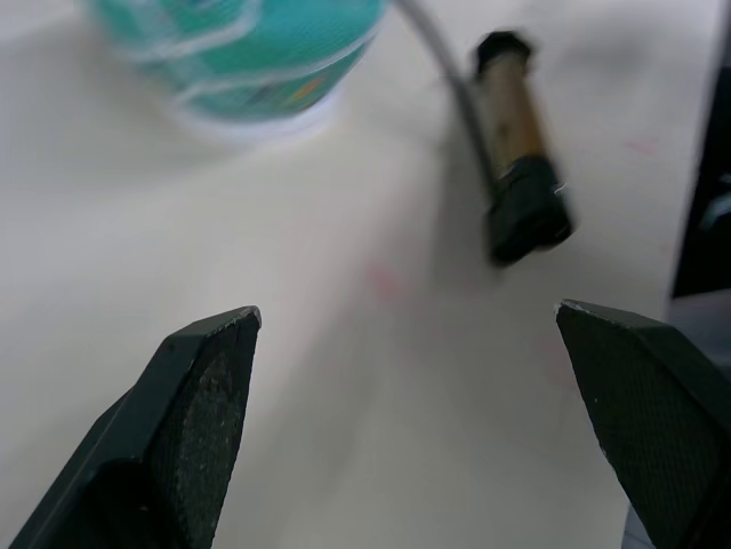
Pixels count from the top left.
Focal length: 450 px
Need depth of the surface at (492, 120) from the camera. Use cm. 27.1 cm
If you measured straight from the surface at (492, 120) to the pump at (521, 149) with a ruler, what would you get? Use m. 0.040 m
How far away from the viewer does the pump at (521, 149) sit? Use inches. 9.5 in
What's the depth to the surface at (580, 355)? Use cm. 9.4 cm
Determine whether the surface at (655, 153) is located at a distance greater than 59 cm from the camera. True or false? False
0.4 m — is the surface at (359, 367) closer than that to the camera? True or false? True
